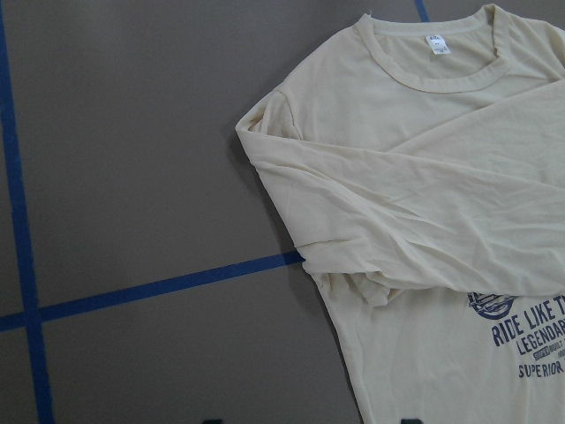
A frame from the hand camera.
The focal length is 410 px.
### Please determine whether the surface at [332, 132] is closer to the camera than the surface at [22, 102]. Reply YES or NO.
NO

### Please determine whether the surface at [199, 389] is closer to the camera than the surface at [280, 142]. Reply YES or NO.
YES

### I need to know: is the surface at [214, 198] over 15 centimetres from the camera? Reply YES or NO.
YES

